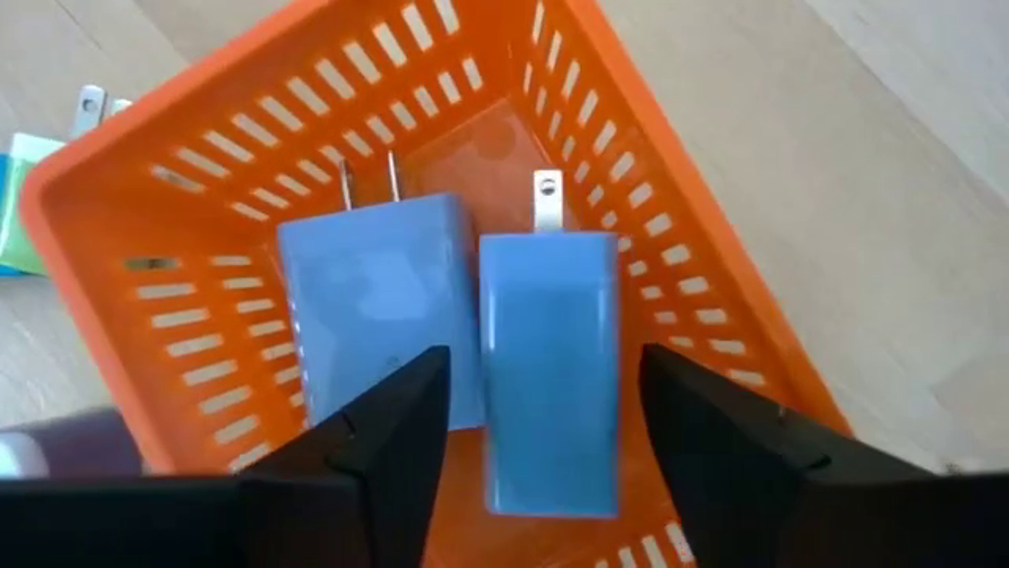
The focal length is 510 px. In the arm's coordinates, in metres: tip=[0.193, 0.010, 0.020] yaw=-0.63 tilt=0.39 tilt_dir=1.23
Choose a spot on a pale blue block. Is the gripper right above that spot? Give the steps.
Pale blue block: at (547, 270)
Where the gripper would land: (552, 367)
Offset right in the image ≈ 0.000 m
Offset up in the image ≈ 0.021 m
Image right, in the arm's axes = (cos(yaw), sin(yaw)) = (cos(-0.63), sin(-0.63)) = (0.808, -0.589)
Image up, in the arm's axes = (-sin(yaw), cos(yaw)) = (0.589, 0.808)
Move = offset right · image right + offset up · image up = 0.000 · (0.808, -0.589) + 0.021 · (0.589, 0.808) = (0.012, 0.017) m
New position = tip + move = (0.193, 0.010) + (0.012, 0.017) = (0.205, 0.027) m
Distance to move = √(0.012² + 0.017²) = 0.021 m
Lined up (within 0.02 m)? 0.021 ≥ 0.02, so no
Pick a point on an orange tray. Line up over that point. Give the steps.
Orange tray: at (492, 87)
Where the gripper would land: (552, 367)
Offset right in the image ≈ -0.016 m
Offset up in the image ≈ 0.071 m
Image right, in the arm's axes = (cos(yaw), sin(yaw)) = (cos(-0.63), sin(-0.63)) = (0.808, -0.589)
Image up, in the arm's axes = (-sin(yaw), cos(yaw)) = (0.589, 0.808)
Move = offset right · image right + offset up · image up = -0.016 · (0.808, -0.589) + 0.071 · (0.589, 0.808) = (0.029, 0.067) m
New position = tip + move = (0.193, 0.010) + (0.029, 0.067) = (0.222, 0.077) m
Distance to move = √(0.029² + 0.067²) = 0.073 m
Already lined up (within 0.02 m)? 0.073 ≥ 0.02, so no
